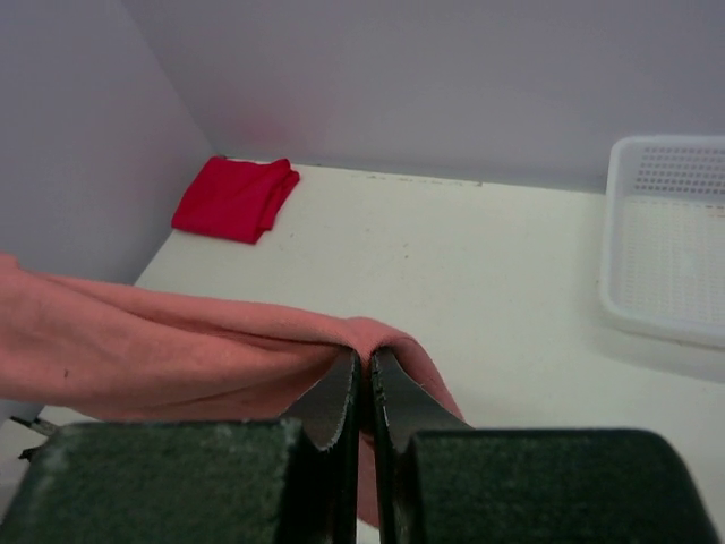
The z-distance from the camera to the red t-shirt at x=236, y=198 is 0.997 m.
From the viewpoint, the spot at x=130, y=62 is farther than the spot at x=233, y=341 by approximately 0.753 m.
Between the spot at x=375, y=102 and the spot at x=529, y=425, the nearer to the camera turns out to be the spot at x=529, y=425.
